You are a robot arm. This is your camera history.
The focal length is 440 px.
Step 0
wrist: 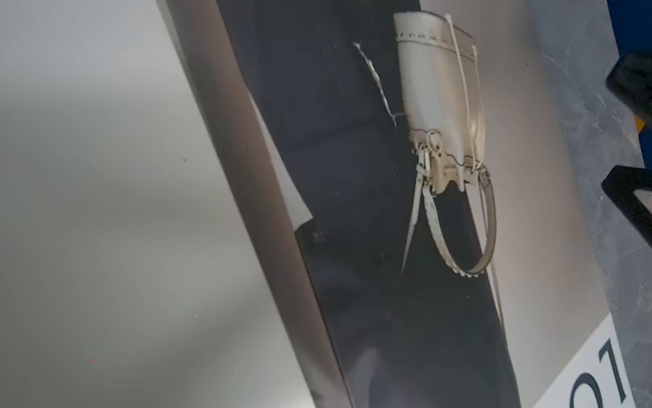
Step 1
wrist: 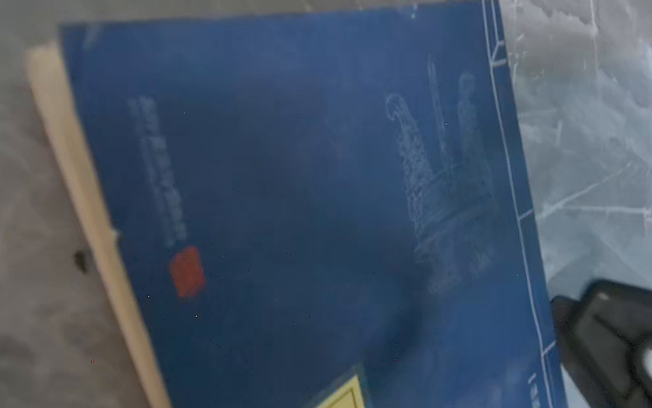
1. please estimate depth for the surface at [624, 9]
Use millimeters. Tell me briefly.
Approximately 204 millimetres.
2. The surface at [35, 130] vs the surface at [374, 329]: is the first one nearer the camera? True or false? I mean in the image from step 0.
True.
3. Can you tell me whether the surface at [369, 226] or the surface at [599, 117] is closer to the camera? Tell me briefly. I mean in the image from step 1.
That's the surface at [369, 226].
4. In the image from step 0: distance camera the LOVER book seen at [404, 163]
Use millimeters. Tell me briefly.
Maybe 161 millimetres.
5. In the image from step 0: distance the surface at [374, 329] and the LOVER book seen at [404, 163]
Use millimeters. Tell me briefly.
Somewhere around 57 millimetres.
